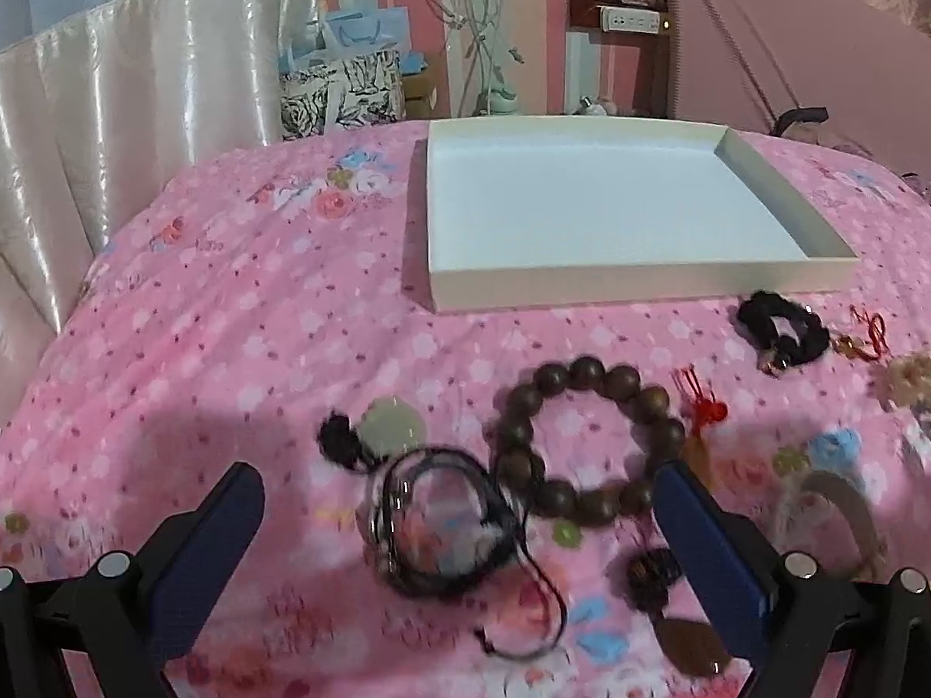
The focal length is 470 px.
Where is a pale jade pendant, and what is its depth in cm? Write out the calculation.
Position in the image: (391, 427)
Opposite edges: (359, 437), (419, 414)
Apparent size = √((419 − 359)² + (437 − 414)²) = 64 px
Actual size ≈ 3.3 cm
Distance = focal length × actual size ÷ apparent size = 470 × 3.3 ÷ 64 = 24.2 cm
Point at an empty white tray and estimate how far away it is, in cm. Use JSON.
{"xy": [639, 286], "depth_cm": 27.6}
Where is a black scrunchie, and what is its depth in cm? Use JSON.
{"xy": [781, 327], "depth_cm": 26.4}
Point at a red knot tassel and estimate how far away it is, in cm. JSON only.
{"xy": [703, 409], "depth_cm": 22.0}
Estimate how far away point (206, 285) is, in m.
0.312
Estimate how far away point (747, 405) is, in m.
0.226
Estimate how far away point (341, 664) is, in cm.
15.3
